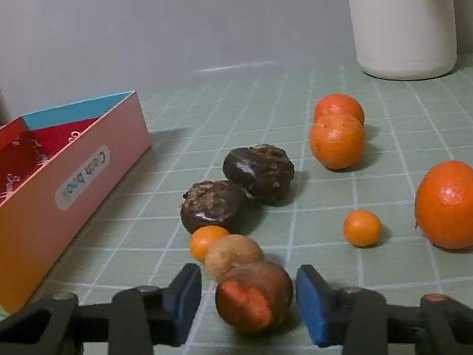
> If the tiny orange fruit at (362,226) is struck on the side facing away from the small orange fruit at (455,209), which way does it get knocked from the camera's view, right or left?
Right.
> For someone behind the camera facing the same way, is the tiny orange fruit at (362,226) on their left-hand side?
No.
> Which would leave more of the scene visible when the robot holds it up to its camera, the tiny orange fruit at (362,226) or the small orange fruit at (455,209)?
The tiny orange fruit.
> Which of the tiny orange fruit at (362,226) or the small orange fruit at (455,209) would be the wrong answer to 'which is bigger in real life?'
The tiny orange fruit.
